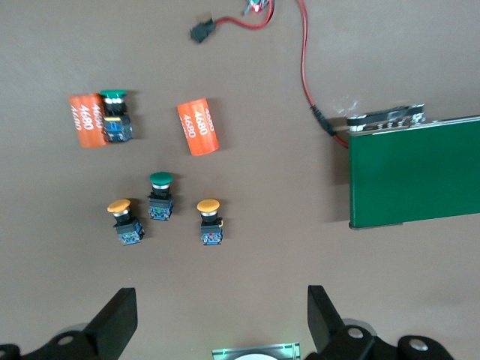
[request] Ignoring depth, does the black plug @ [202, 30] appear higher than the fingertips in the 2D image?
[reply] Yes.
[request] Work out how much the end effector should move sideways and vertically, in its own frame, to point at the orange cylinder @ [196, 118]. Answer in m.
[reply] The alignment correction needed for the orange cylinder @ [196, 118] in the gripper frame is 0.059 metres left and 0.135 metres up.
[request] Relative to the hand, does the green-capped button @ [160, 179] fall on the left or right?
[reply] The lateral correction needed for the green-capped button @ [160, 179] is to the left.
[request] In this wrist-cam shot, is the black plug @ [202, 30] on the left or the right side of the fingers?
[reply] Relative to the gripper, the black plug @ [202, 30] is on the left.
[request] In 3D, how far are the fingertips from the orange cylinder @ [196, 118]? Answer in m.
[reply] The gap between the jaw tips and the orange cylinder @ [196, 118] is about 0.316 metres.
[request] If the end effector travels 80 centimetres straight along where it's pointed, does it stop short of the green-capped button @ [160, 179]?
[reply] No.
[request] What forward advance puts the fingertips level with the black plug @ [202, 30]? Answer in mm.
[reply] To be level with the black plug @ [202, 30], the gripper must still advance 277 millimetres.
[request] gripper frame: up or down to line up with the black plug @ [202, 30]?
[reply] In the gripper's frame, pointing straight at the black plug @ [202, 30] requires the gripper to move up.
